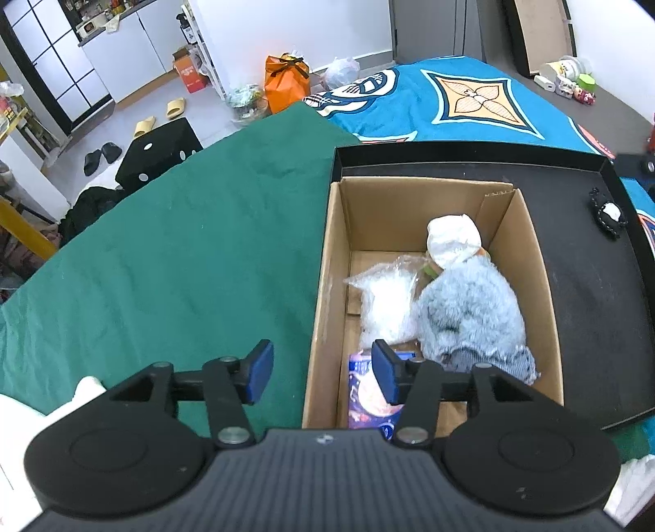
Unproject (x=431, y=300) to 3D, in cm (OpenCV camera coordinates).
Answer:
(7.6, 1.9, 20.4)

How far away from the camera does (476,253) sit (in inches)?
8.34

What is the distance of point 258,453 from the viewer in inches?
2.07

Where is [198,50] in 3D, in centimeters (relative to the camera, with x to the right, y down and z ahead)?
(-68.5, -123.0, 124.8)

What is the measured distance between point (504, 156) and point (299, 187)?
0.890 ft

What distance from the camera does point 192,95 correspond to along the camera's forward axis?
1541 mm

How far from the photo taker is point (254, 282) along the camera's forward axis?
0.319 meters

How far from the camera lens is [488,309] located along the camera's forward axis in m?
0.164

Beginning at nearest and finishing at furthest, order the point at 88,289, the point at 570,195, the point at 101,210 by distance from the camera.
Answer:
the point at 570,195 < the point at 88,289 < the point at 101,210

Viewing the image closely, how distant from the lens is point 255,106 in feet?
3.698

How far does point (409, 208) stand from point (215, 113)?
4.855 feet

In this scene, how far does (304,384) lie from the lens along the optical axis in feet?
0.847

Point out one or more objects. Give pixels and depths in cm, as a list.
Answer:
- fluffy grey-blue plush [471, 315]: 17.4 cm
- purple printed packet [369, 397]: 20.4 cm
- cardboard box [328, 287]: 19.3 cm
- black tray [573, 295]: 23.5 cm
- blue patterned blanket [471, 98]: 40.6 cm
- green cloth [184, 254]: 35.8 cm

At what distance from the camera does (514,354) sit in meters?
0.162

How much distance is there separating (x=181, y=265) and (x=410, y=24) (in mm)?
1534

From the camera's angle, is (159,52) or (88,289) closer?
(88,289)

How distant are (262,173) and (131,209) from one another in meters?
0.235

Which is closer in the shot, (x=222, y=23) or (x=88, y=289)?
(x=88, y=289)
